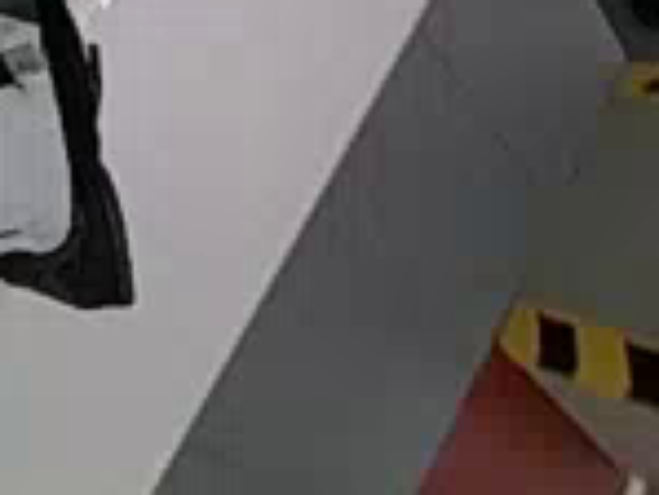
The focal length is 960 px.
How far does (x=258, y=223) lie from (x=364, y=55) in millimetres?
103

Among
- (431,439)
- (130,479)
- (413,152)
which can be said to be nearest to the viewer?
(130,479)

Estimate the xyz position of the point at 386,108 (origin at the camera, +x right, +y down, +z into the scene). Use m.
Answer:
(0.096, -0.243, 1.674)

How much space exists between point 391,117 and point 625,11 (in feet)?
2.64

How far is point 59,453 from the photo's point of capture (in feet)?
1.32

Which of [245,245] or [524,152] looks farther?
[524,152]

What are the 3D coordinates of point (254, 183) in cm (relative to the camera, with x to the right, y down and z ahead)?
(-3.6, -3.0, 44.9)

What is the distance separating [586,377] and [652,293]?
0.20 meters

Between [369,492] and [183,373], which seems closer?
[183,373]

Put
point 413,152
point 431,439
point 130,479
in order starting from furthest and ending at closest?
point 431,439 > point 413,152 > point 130,479

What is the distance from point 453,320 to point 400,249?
24.1 centimetres

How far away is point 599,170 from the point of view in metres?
2.10

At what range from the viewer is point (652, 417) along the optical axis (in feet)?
6.38

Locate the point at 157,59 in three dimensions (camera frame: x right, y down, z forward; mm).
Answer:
(-72, -79, 393)

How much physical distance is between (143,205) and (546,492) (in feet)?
7.05

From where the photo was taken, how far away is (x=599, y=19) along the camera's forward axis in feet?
6.88

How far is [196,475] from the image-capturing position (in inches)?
60.68

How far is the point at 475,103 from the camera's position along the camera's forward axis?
185.0 cm

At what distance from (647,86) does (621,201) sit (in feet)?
0.97

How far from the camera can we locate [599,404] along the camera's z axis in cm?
207.5

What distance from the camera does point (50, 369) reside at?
38.9 cm

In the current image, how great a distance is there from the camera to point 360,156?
5.417ft

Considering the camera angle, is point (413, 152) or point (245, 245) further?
point (413, 152)
